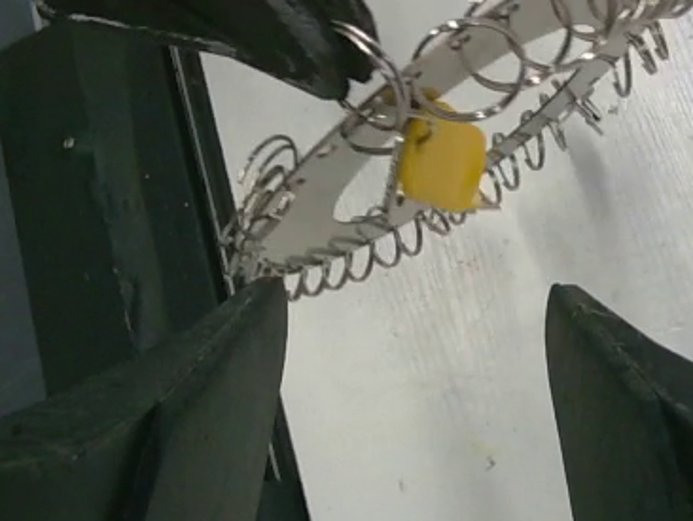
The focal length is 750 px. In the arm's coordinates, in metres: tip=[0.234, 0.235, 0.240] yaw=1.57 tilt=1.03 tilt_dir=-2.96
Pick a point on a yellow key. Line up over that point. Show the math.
Yellow key: pixel (444, 152)
Going straight down, the gripper lands at: (559, 303)
Gap right in the image ≈ 0.008 m, after correcting for the viewing angle (in raw pixels, the point is left of the landing spot)
Gap up in the image ≈ 0.028 m
Image right, in the arm's axes = (cos(yaw), sin(yaw)) = (cos(1.57), sin(1.57)) = (0.001, 1.000)
Image up, in the arm's axes = (-sin(yaw), cos(yaw)) = (-1.000, 0.001)
Move = gap right × image right + gap up × image up = 0.008 × (0.001, 1.000) + 0.028 × (-1.000, 0.001) = (-0.028, 0.008) m
Goal = tip + move = (0.234, 0.235) + (-0.028, 0.008) = (0.206, 0.243) m
Distance to move = √((-0.028)² + 0.008²) = 0.029 m
Lined up before the move (within 0.02 m)? 0.029 ≥ 0.02, so no
